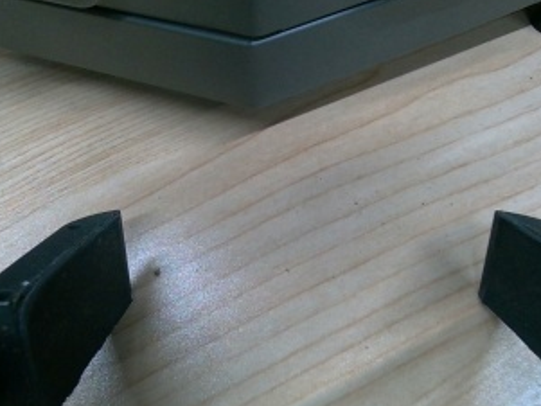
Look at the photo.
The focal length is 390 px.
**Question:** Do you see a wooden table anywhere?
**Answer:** Yes.

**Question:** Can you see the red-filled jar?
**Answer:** No.

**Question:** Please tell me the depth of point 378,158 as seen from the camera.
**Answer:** 6.6 inches.

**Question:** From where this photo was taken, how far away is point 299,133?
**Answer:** 6.8 inches.

